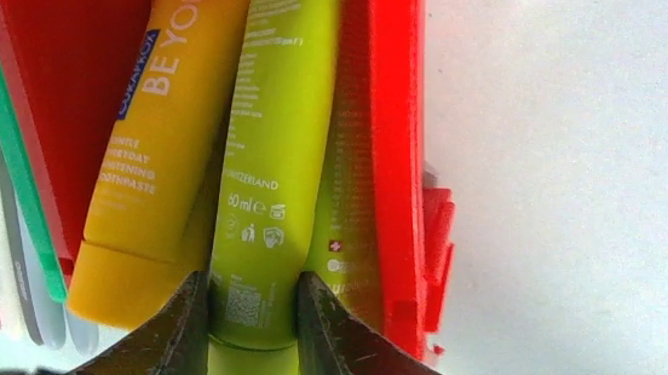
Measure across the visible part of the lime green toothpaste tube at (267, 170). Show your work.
Physical span ≈ 2.5 cm
Edge pixels: (224, 165), (319, 177)
Apparent span = √((319 − 224)² + (177 − 165)²) = 96 px
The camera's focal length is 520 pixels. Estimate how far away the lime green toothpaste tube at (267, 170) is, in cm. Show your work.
Distance = focal length × physical span ÷ apparent span = 520 × 2.5 ÷ 96 = 13.5 cm
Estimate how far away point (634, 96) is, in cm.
15.3
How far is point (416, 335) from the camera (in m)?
0.13
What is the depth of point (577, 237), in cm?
17.7
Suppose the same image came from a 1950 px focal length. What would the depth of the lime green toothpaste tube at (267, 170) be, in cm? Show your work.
Distance = focal length × physical span ÷ apparent span = 1950 × 2.5 ÷ 96 = 50.8 cm
